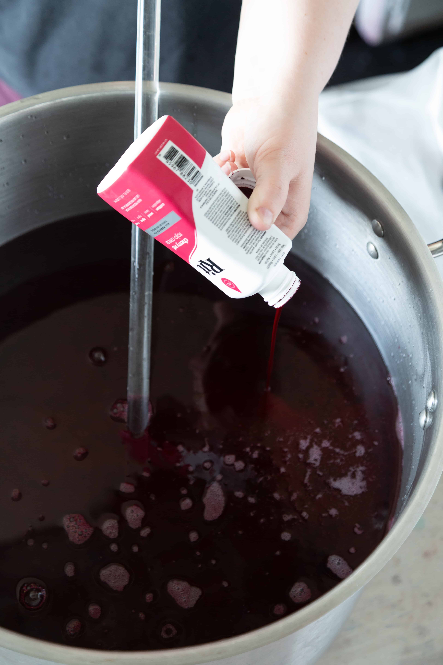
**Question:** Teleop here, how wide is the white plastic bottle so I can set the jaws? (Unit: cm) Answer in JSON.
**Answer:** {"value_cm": 7.5}

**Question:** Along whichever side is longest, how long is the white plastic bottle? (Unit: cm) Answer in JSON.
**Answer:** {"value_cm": 15.0}

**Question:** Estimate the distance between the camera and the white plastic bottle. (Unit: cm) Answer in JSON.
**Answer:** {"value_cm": 59.3}

